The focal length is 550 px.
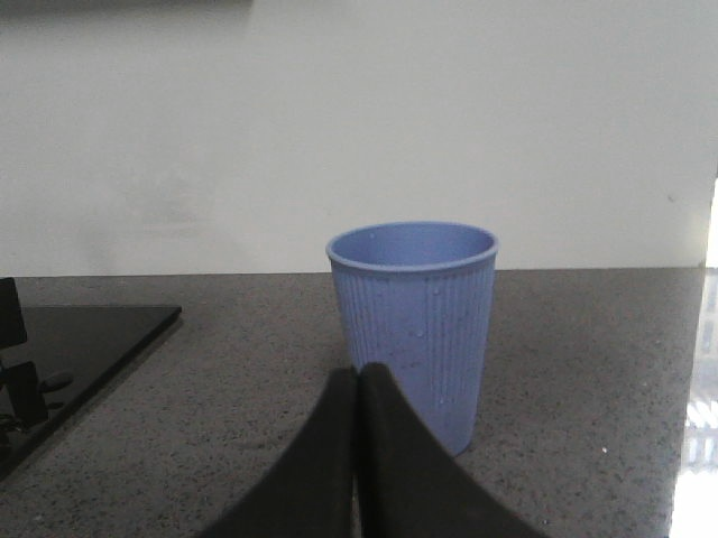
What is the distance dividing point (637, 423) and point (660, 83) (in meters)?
0.312

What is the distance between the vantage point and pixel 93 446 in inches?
11.85

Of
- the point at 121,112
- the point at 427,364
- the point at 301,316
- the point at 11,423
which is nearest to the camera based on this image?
the point at 427,364

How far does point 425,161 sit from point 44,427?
0.364 m

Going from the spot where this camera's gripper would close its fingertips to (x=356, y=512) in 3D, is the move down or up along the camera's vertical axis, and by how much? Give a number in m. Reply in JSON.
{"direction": "down", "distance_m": 0.075}

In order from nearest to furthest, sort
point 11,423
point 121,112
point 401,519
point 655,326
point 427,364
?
point 401,519
point 427,364
point 11,423
point 655,326
point 121,112

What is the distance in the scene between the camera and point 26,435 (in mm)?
301

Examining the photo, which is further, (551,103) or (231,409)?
(551,103)

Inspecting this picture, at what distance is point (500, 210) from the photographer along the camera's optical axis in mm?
518

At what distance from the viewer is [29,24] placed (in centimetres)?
52.9

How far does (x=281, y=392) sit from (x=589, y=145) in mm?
346

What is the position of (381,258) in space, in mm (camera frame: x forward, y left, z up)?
(299, -10, -1)

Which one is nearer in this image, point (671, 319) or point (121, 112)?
point (671, 319)

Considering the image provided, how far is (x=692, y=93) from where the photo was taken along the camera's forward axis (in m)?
0.467

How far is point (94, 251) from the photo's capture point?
0.582 m

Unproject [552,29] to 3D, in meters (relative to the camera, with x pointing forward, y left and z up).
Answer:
(0.471, -0.161, 0.194)

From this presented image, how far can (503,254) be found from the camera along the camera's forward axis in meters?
0.529

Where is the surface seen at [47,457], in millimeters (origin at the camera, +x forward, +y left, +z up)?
(295, 168, -107)

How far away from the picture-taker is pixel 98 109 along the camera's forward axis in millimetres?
541

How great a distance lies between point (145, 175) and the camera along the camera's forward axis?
1.811 feet

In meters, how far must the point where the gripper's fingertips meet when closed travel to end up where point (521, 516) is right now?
0.156

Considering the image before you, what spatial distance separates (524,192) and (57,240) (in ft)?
1.569

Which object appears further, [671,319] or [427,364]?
[671,319]

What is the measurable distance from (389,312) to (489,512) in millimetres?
167

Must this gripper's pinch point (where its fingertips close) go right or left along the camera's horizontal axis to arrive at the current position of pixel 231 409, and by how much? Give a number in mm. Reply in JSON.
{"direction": "left", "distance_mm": 79}

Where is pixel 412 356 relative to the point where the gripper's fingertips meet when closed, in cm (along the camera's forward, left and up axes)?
(12.3, -2.1, -1.2)

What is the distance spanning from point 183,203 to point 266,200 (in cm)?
8.6
